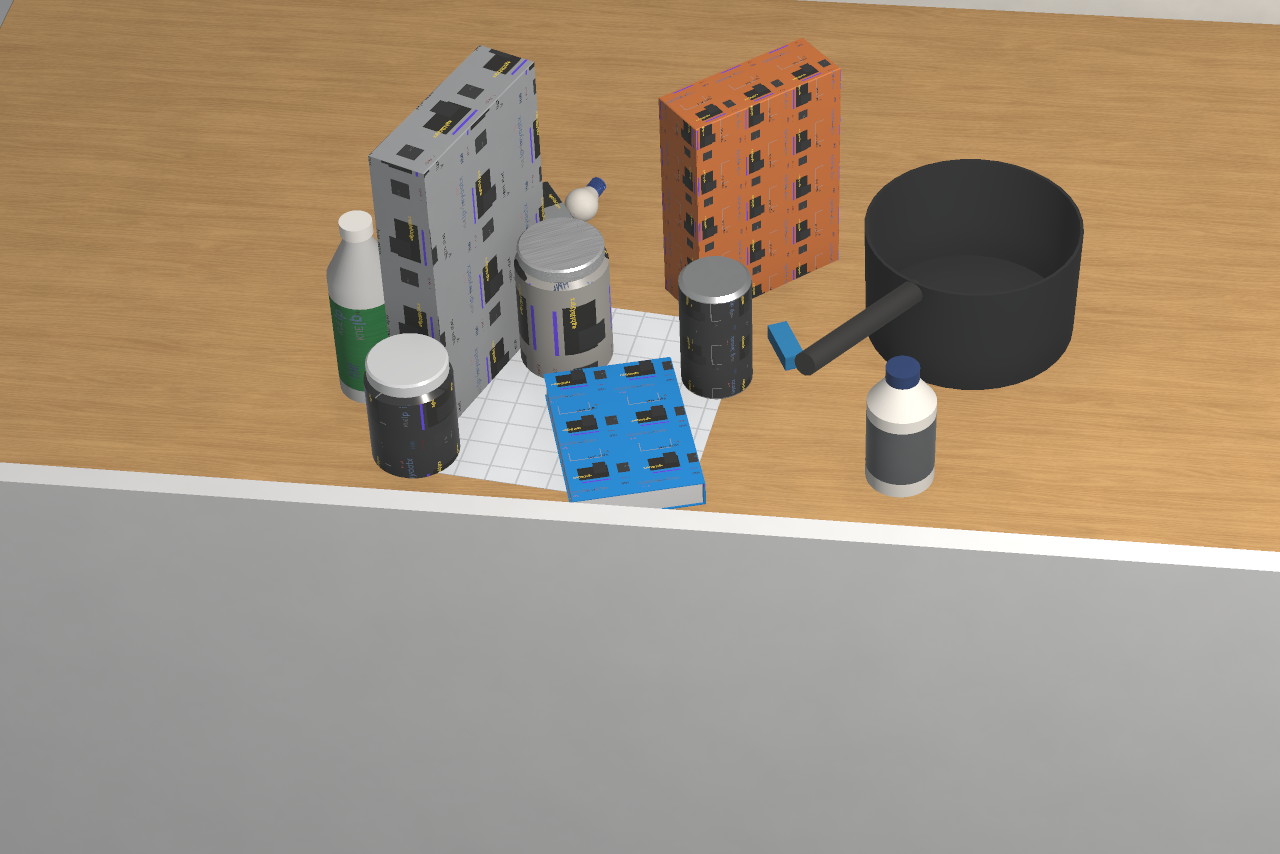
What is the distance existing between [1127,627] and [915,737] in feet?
0.665

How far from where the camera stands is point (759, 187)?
295.1cm

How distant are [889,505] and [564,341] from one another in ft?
1.106

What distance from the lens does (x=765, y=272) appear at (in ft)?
9.920

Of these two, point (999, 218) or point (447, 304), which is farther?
point (999, 218)

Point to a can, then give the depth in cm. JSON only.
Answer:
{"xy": [715, 327], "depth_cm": 286.8}

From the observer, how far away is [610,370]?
9.601ft

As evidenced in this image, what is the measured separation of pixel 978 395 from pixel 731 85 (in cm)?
36.1

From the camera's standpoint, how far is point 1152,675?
2355 mm

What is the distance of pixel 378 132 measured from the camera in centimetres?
325.0

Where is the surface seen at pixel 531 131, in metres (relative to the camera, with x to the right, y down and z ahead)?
(-0.097, -0.265, 2.870)

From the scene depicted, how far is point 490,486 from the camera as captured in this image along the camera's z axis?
285.6cm

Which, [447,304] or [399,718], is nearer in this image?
[399,718]

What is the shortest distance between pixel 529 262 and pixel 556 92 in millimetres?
461

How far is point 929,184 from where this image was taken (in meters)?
3.006

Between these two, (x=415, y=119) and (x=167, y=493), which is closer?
(x=167, y=493)

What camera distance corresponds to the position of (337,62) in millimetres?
3342

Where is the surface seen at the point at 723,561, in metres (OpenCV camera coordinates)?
(0.061, 0.098, 2.335)

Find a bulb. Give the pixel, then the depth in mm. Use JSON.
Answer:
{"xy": [585, 200], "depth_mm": 3109}
